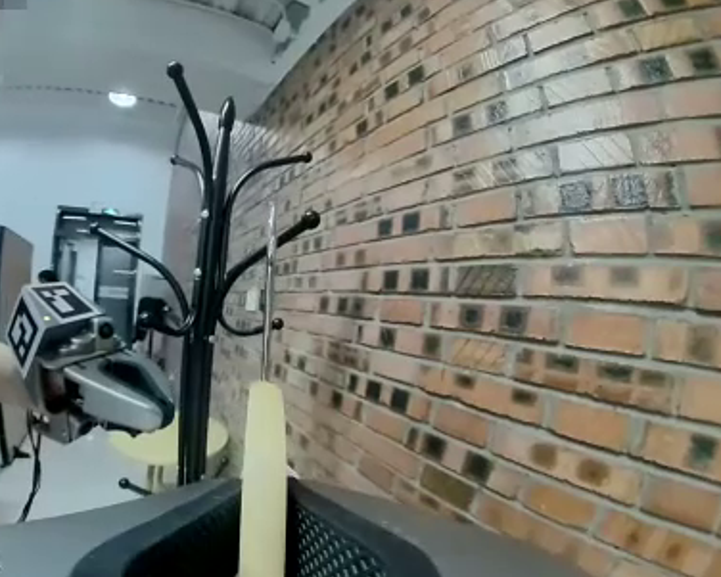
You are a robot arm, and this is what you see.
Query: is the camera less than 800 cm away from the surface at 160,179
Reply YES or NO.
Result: YES
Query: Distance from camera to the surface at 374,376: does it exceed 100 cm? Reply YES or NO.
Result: NO
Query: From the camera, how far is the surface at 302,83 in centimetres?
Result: It's about 108.9 cm away.
